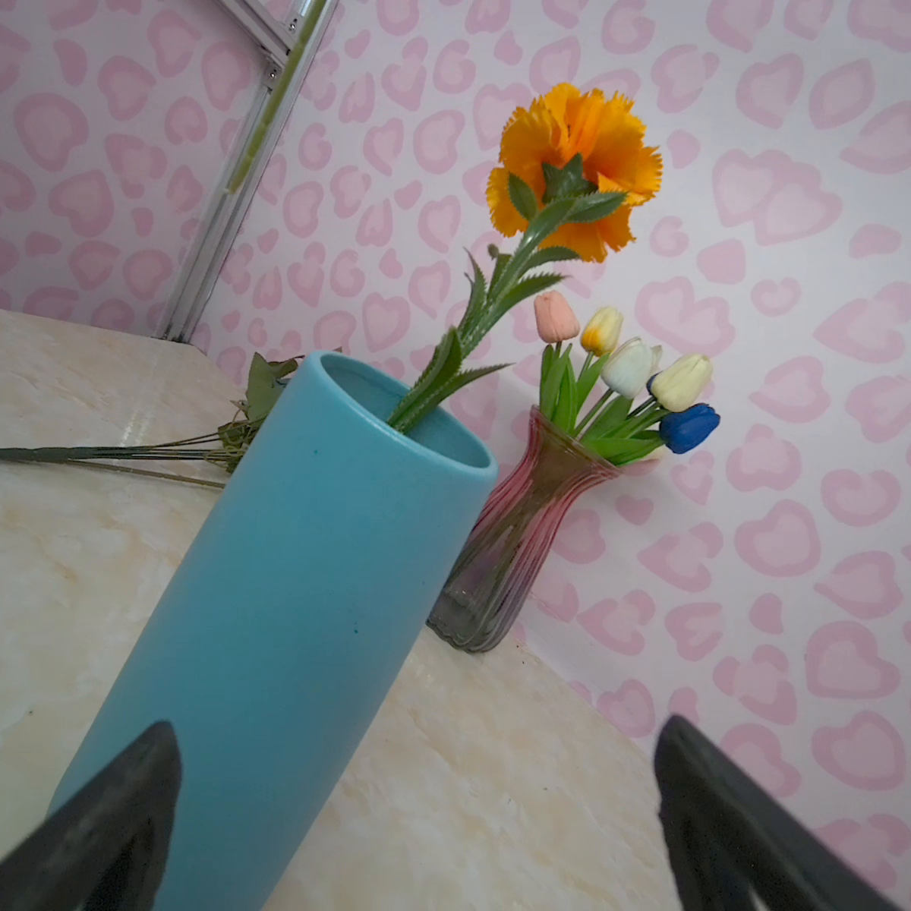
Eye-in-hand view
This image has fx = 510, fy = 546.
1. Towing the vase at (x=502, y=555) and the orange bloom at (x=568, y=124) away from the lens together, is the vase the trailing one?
no
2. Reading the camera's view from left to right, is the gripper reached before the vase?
yes
